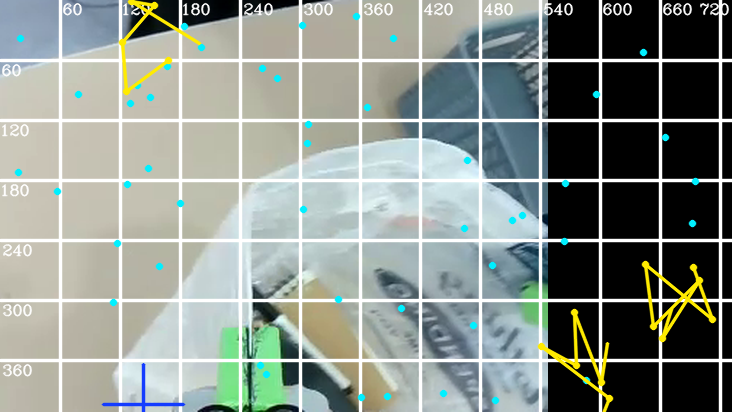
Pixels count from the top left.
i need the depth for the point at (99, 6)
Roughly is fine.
Around 141 centimetres.
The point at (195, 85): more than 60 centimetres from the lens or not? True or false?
False.
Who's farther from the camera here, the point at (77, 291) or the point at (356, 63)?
The point at (356, 63).
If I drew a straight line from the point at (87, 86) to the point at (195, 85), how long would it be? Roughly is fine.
Around 10 centimetres.
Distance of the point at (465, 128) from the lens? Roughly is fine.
Around 44 centimetres.
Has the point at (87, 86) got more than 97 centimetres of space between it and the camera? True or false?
False.
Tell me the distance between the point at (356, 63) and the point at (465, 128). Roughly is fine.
Around 14 centimetres.
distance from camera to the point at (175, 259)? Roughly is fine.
Around 43 centimetres.
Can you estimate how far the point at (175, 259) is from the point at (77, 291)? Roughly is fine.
Around 8 centimetres.
